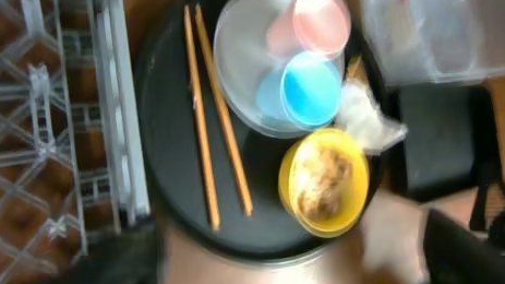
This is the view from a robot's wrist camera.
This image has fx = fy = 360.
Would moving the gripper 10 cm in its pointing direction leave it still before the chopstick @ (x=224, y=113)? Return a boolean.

True

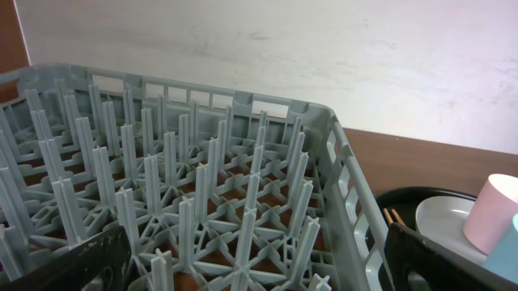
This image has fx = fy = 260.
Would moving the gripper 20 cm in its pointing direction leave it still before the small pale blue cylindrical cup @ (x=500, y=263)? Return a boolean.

False

